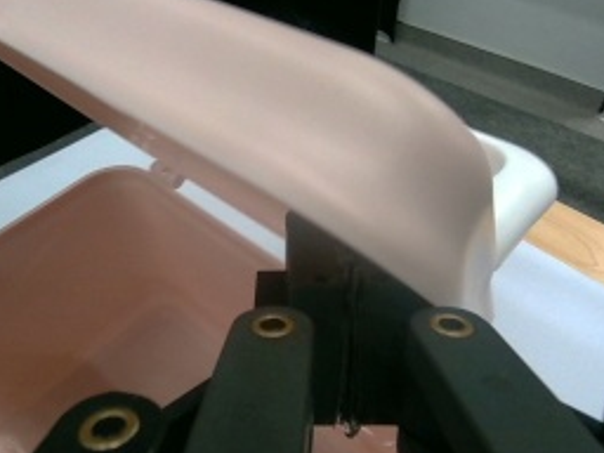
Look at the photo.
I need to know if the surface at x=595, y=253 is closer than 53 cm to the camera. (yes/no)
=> yes
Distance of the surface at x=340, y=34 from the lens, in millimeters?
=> 1395 mm
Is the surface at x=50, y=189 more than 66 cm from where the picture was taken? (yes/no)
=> no
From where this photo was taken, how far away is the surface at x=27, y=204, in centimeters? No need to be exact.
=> 44 cm
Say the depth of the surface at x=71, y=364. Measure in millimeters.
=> 330 mm
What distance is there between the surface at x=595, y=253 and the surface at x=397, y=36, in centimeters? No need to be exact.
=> 161 cm
